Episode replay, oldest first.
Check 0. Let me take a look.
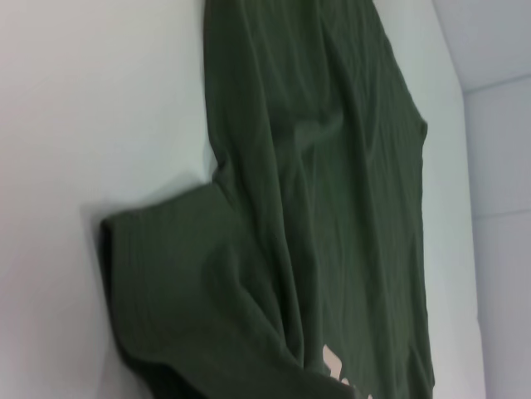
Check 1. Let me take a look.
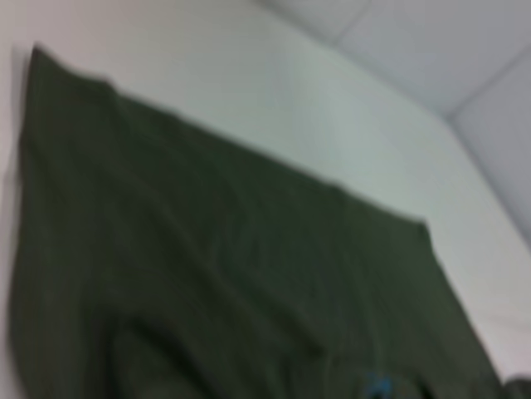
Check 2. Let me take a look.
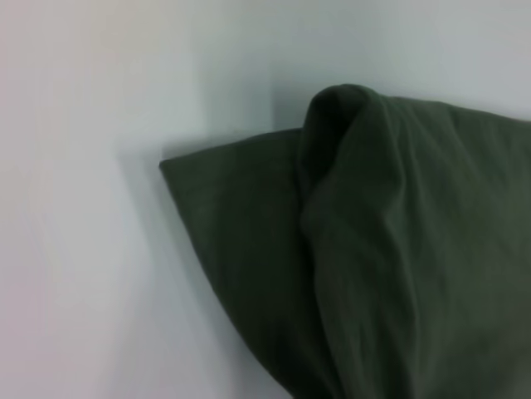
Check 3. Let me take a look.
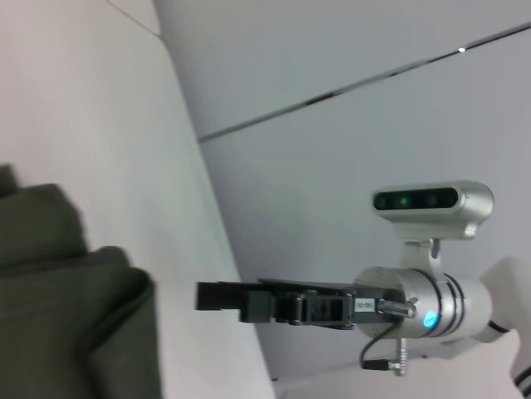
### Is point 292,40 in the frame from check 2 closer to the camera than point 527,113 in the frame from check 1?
yes

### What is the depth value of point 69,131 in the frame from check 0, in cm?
20.0 cm

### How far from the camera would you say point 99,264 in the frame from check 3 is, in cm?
29.5 cm

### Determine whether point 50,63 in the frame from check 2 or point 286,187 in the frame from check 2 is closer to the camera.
point 50,63 in the frame from check 2

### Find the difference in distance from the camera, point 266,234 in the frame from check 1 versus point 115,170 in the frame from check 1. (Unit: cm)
6.0 cm

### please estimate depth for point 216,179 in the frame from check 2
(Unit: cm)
20.6 cm

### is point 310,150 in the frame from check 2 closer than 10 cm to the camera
no

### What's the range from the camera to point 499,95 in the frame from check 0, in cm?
117.2 cm

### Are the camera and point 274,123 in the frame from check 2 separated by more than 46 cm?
no

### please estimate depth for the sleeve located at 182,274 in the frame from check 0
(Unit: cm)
23.1 cm

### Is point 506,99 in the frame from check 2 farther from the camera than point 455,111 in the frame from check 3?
no

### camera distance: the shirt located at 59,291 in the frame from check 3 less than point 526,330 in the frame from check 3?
yes

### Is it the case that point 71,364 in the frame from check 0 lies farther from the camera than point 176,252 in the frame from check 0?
no

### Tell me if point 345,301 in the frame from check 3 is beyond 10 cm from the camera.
yes

